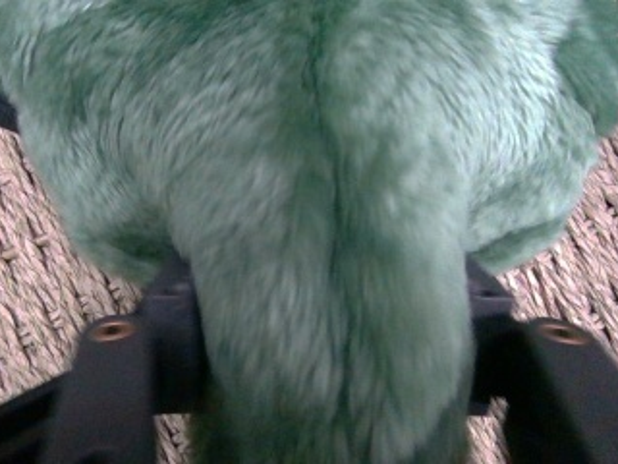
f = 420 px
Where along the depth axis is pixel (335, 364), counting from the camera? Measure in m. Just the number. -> 0.067
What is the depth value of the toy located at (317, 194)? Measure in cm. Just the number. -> 7.2
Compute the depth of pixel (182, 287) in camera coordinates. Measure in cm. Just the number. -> 7.6
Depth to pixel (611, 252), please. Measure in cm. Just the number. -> 15.6
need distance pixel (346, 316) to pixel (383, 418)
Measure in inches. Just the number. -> 0.6
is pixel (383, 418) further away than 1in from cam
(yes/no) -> yes
